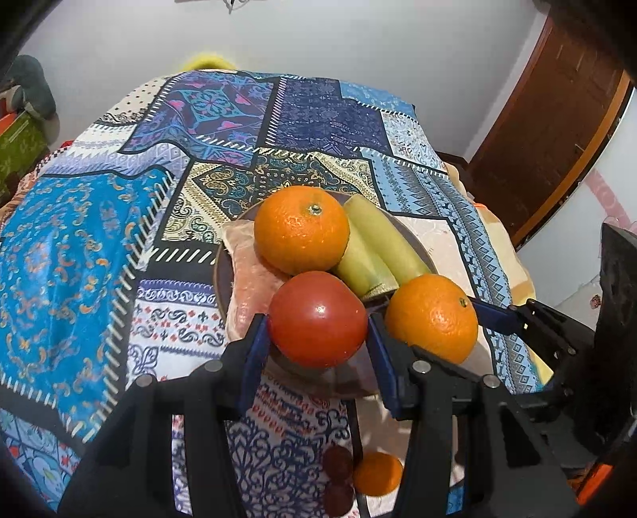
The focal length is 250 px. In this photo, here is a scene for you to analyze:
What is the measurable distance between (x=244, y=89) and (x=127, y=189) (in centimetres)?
29.0

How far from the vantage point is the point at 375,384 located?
0.483 ft

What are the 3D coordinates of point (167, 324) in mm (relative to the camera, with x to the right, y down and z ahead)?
(-107, 48, 144)

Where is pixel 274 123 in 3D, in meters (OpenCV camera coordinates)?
(-0.069, -0.206, 0.336)

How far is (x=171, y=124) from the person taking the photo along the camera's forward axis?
0.232 metres

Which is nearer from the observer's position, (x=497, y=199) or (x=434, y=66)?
(x=434, y=66)

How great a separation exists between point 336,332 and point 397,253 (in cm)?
11.1

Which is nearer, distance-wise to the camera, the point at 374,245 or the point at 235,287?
the point at 235,287

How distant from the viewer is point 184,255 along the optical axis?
0.178m

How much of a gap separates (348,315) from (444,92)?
69.91 inches

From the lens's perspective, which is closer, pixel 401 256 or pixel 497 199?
pixel 401 256

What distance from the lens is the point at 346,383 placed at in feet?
0.476

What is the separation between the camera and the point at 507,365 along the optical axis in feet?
0.637

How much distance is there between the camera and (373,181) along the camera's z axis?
0.315m

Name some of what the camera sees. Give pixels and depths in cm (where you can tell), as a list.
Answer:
- red tomato (317, 318): 10.2 cm
- held orange (431, 318): 12.5 cm
- pink pomelo slice (250, 274): 15.6 cm
- wooden door (557, 119)
- patchwork cloth (80, 238)

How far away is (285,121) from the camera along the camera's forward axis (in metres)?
0.346

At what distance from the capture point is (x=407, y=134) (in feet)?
1.337

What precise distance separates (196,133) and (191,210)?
0.440 ft
